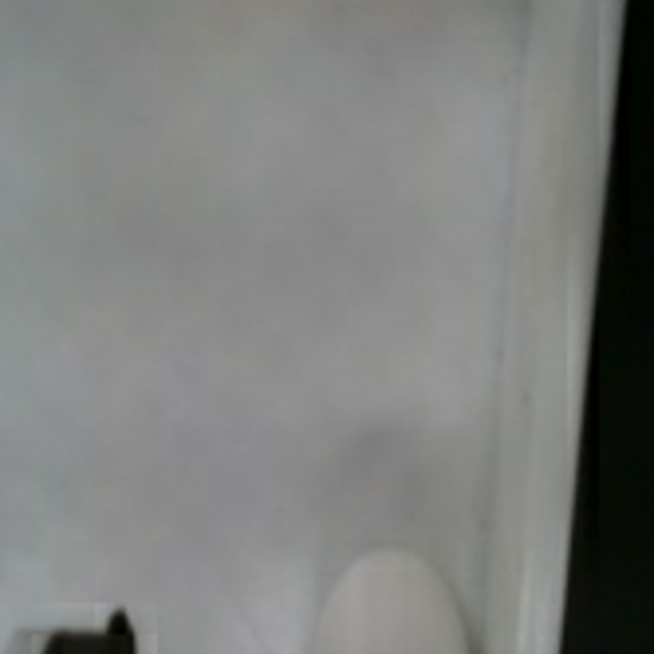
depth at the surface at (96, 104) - 113mm
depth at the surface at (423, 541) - 124mm
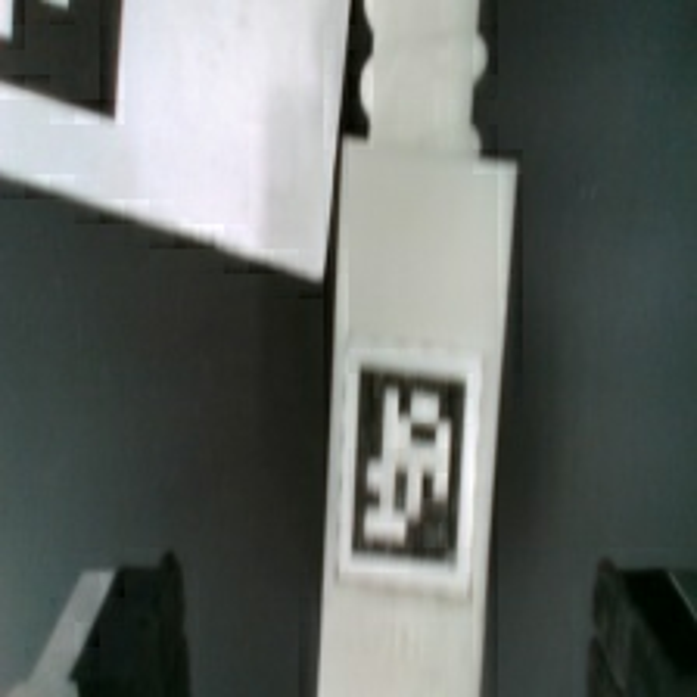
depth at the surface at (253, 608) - 122mm
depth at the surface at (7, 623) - 120mm
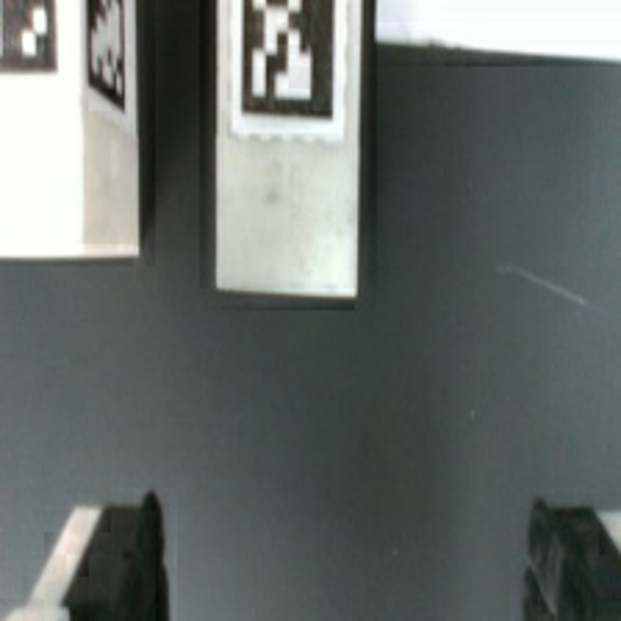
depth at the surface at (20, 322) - 130mm
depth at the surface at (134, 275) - 129mm
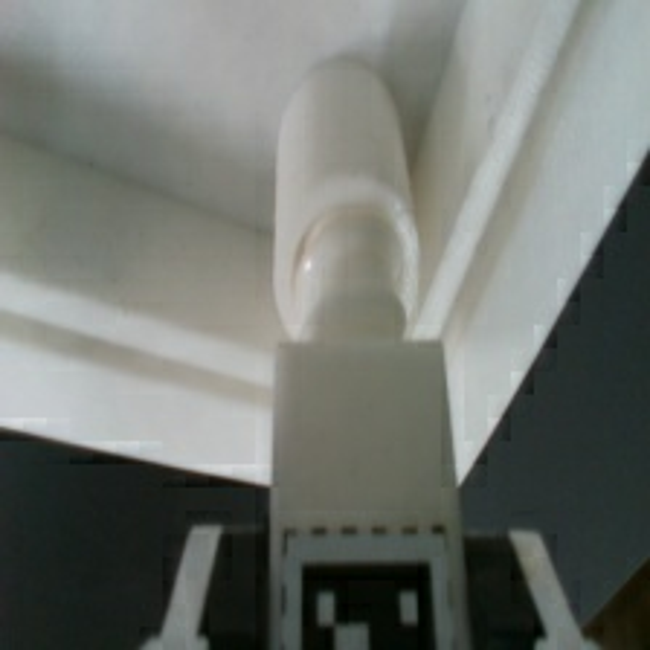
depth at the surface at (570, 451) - 181mm
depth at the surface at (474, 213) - 95mm
